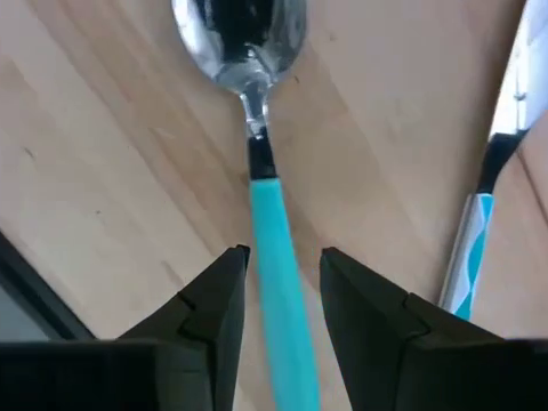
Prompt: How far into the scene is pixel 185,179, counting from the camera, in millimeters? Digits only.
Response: 134

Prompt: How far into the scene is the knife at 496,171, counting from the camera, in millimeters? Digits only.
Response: 127

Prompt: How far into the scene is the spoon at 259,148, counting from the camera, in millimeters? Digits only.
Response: 122

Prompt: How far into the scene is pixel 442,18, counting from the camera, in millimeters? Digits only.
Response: 113

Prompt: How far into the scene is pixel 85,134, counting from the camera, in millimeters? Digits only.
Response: 129

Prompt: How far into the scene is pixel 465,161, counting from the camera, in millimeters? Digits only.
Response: 127

